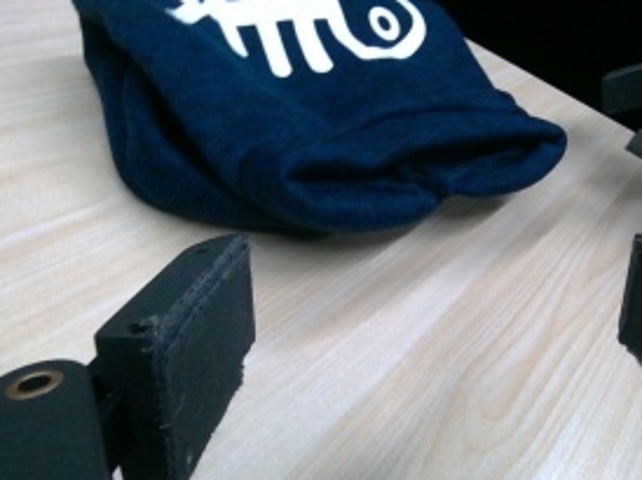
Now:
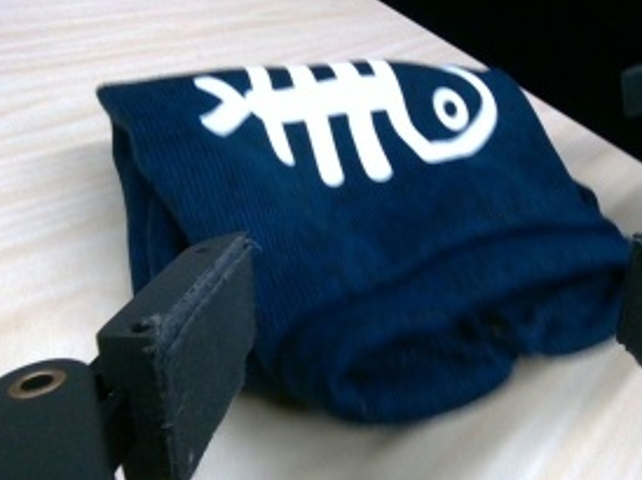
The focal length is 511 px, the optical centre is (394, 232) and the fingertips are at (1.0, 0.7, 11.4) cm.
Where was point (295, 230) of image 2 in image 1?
[250, 91]
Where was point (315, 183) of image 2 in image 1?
[266, 74]
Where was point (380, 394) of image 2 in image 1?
[323, 194]
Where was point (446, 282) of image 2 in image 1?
[379, 134]
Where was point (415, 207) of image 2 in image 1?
[353, 89]
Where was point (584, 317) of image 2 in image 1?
[497, 171]
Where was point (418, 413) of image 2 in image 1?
[356, 218]
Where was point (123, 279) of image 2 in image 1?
[103, 152]
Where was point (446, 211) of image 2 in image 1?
[379, 91]
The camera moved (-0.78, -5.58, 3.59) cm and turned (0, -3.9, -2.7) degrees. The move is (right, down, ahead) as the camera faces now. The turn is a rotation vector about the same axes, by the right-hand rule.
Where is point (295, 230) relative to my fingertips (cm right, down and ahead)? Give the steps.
Match in image 1: (250, 91)
Lens distortion: small
Corrected for the turn = (250, 91) rotated by (0, 3.9, 2.7) degrees = (294, 88)
Shift in y = 88 - 230 = -142 px
Pixels from centre = 88 - 232 = -144 px
Depth = (focal length * move down - pixels from centre * move ahead) / shift = (511 * (-5.58) - (-144) * 3.59) / (-142) = (-2851.38 - (-516.96)) / (-142) = -2334.42 / (-142) = 16.4 cm
Right of the camera = (x - centre x) * depth / focal length = (295 - 394) * 16.4 / 511 = -3.2 cm
Down from the camera = (y - centre y) * depth / focal length = (230 - 232) * 16.4 / 511 = -0.1 cm
From the fingertips = (right, down, depth) - fingertips = (-3.2, -0.1, 16.4) - (1.0, 0.7, 11.4) = (-4.2, -0.8, 5.0) cm
Between the fingers? no
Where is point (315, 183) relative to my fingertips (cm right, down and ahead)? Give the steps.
Match in image 1: (266, 74)
Lens distortion: small
Corrected for the turn = (266, 74) rotated by (0, 3.9, 2.7) degrees = (310, 71)
Shift in y = 71 - 183 = -112 px
Pixels from centre = 71 - 232 = -161 px
Depth = (focal length * move down - pixels from centre * move ahead) / shift = (511 * (-5.58) - (-161) * 3.59) / (-112) = (-2851.38 - (-577.99)) / (-112) = -2273.39 / (-112) = 20.3 cm
Right of the camera = (x - centre x) * depth / focal length = (315 - 394) * 20.3 / 511 = -3.1 cm
Down from the camera = (y - centre y) * depth / focal length = (183 - 232) * 20.3 / 511 = -1.9 cm
From the fingertips = (right, down, depth) - fingertips = (-3.1, -1.9, 20.3) - (1.0, 0.7, 11.4) = (-4.1, -2.6, 8.9) cm
Between the fingers? no
